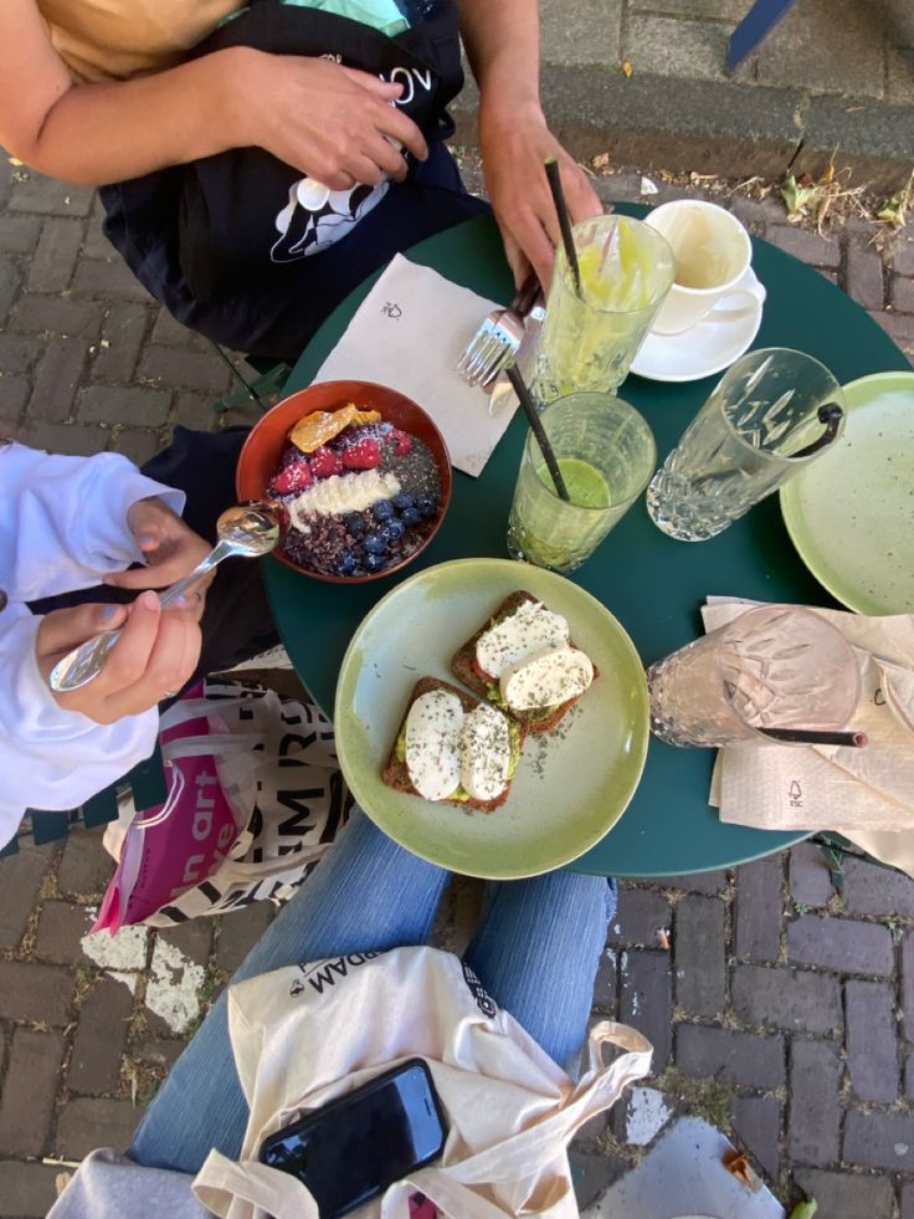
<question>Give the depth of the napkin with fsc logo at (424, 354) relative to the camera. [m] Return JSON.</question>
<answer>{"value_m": 0.792}</answer>
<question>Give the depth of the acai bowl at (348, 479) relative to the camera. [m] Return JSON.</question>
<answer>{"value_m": 0.722}</answer>
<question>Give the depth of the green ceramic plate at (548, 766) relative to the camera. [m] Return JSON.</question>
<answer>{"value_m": 0.695}</answer>
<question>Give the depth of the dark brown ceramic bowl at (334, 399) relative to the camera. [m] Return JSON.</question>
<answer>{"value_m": 0.742}</answer>
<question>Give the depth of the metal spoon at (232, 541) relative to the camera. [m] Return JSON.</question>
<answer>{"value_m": 0.719}</answer>
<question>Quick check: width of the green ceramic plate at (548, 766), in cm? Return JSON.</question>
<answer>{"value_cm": 21.6}</answer>
